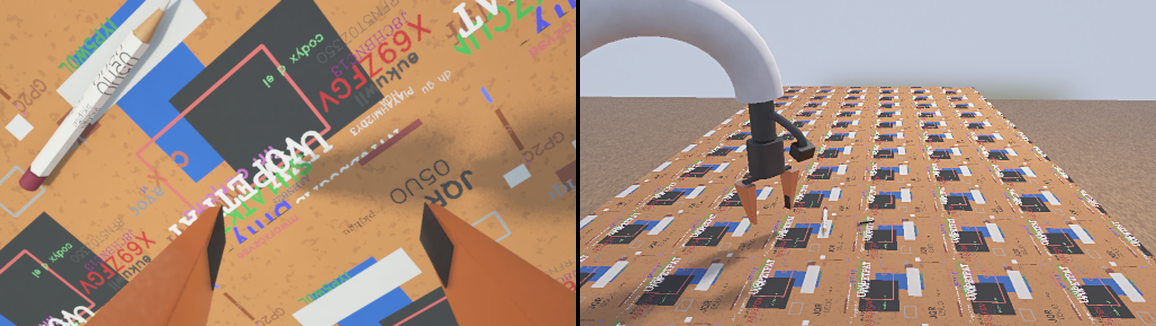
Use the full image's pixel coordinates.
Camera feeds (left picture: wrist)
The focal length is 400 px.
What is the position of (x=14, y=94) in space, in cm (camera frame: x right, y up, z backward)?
(-12.0, 3.0, -17.5)

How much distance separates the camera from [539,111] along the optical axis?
17.5 centimetres

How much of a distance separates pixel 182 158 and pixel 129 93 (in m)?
0.036

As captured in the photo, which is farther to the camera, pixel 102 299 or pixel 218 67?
pixel 102 299

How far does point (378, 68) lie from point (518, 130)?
0.071 metres

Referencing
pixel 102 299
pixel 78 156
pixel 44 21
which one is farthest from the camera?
pixel 102 299

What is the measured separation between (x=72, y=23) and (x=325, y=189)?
130 millimetres

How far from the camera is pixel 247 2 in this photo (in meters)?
0.159

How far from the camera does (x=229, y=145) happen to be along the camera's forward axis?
7.21 inches

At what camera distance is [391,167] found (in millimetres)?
187

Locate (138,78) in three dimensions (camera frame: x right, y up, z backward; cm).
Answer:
(-6.5, 3.6, -17.2)

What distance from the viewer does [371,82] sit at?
0.171 meters

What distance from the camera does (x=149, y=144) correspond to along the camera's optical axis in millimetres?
183

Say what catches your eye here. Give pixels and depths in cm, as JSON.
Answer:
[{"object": "pencil", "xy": [93, 100], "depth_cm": 16.7}]

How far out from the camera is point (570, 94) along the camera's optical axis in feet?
0.564

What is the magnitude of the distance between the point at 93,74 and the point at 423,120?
0.145 m

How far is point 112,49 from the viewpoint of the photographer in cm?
16.7

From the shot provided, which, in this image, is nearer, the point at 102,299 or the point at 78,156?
the point at 78,156
